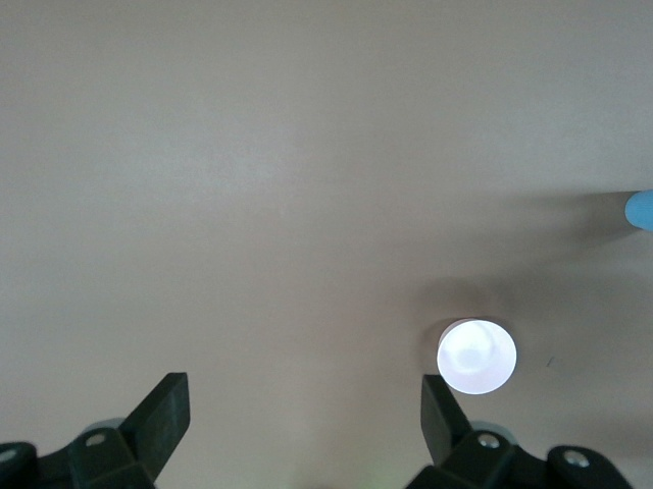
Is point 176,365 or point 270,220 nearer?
point 270,220

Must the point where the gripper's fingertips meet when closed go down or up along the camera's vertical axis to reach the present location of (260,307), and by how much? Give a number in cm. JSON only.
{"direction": "down", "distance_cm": 3.3}

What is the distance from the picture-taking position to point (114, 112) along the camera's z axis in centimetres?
61.2

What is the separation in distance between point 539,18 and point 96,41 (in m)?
0.66

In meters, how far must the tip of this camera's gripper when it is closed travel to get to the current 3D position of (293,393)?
0.53

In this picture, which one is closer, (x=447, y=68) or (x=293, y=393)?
(x=447, y=68)

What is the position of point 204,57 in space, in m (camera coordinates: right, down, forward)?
(-0.189, -0.290, 0.594)

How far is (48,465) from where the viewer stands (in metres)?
0.11

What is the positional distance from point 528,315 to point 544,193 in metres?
0.19

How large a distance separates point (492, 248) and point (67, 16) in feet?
2.42

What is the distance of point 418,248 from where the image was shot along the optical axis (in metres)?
0.62

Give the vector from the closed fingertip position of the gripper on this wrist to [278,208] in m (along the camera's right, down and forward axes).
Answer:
(-0.071, -0.126, 0.456)

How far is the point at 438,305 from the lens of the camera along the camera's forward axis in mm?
630

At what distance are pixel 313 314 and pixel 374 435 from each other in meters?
0.23

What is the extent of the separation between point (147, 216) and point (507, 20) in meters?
0.62

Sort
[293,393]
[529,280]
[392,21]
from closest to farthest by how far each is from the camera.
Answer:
1. [392,21]
2. [529,280]
3. [293,393]

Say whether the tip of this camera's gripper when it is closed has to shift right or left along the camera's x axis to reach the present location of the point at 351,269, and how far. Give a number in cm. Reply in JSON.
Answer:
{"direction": "right", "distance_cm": 4.5}

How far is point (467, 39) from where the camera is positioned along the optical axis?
57.3cm

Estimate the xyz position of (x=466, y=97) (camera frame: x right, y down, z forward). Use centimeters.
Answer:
(20.4, -22.6, 58.4)

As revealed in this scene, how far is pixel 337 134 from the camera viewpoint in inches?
23.66

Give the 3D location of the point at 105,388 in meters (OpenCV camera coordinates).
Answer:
(-0.388, 0.242, 0.678)

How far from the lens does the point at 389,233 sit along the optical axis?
2.027 ft

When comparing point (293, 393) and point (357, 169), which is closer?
point (357, 169)

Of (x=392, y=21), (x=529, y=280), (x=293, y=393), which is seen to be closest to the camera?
(x=392, y=21)

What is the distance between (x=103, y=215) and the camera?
0.64m

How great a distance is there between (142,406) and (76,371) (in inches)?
27.06

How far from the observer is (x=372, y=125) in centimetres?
59.6
